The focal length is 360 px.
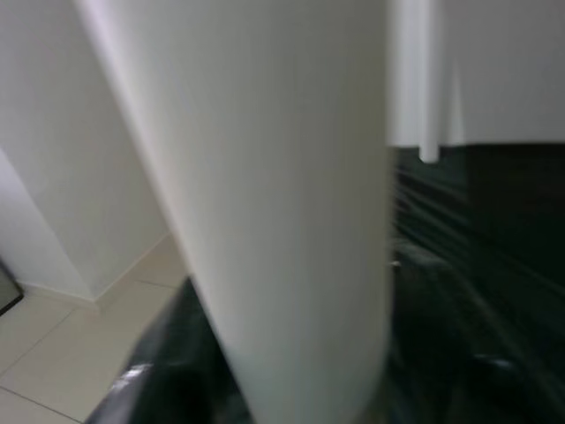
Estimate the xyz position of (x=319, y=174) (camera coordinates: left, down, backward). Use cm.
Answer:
(-0.5, -0.5, -5.2)

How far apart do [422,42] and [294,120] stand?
63.3 cm

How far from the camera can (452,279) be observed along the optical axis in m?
0.065

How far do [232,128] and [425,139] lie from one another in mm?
591

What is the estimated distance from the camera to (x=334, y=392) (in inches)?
2.38

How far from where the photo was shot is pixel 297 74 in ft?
0.148

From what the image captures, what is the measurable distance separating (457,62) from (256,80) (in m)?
0.644

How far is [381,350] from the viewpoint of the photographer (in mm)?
61

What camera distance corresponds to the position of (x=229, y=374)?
2.36 inches

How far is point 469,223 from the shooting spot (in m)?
0.406

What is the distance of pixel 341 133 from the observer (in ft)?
0.163

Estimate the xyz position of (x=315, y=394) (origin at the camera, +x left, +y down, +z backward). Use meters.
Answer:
(-0.005, 0.031, -0.060)

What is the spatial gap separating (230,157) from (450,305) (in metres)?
0.044

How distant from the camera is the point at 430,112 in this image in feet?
2.011

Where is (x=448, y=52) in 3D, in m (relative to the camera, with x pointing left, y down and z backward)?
(-0.261, -0.253, -0.578)

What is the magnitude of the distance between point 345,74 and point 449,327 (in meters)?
0.043

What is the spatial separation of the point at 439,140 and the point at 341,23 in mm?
586

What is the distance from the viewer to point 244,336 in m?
0.057
